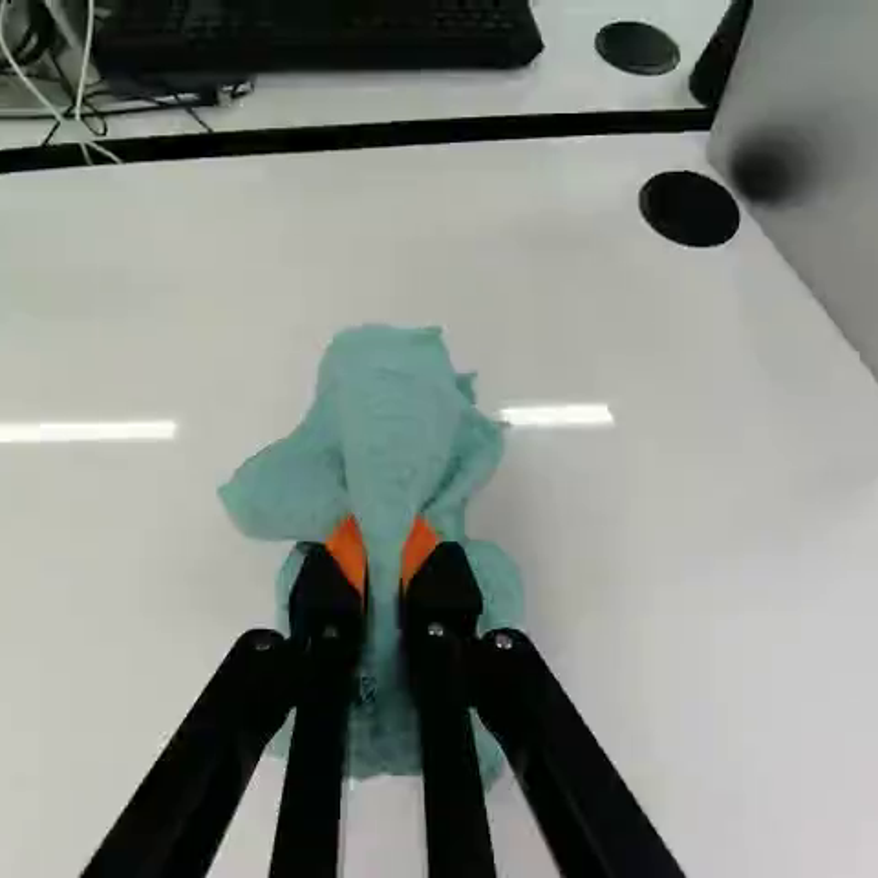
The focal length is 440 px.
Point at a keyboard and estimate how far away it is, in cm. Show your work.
Position in the image: (149, 37)
Endpoints: (96, 39), (540, 39)
Apparent span = 540 - 96 = 444 px
Actual span ≈ 42.7 cm
Distance = focal length · actual span / apparent span = 440 · 42.7 / 444 = 42.3 cm
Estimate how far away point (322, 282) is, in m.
0.365
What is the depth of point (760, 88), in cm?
32.2
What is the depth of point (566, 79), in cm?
43.4
